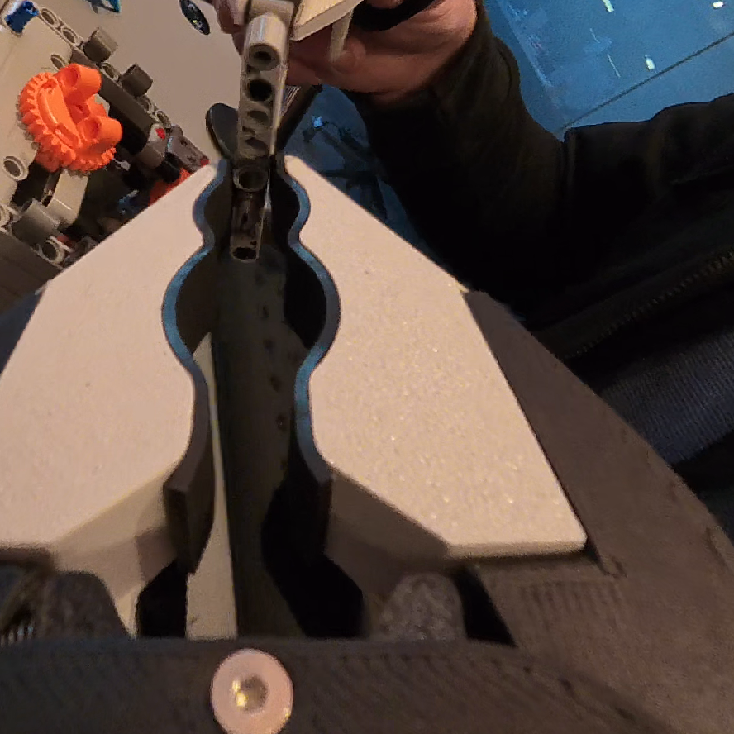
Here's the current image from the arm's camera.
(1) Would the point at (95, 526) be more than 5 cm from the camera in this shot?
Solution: yes
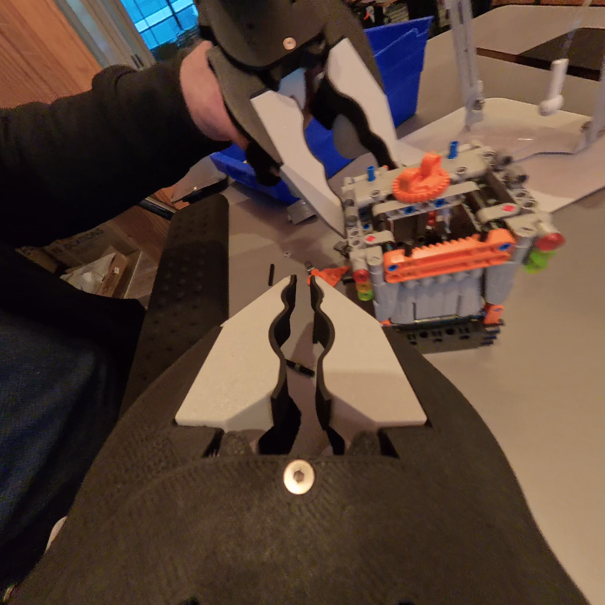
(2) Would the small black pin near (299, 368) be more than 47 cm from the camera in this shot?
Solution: no
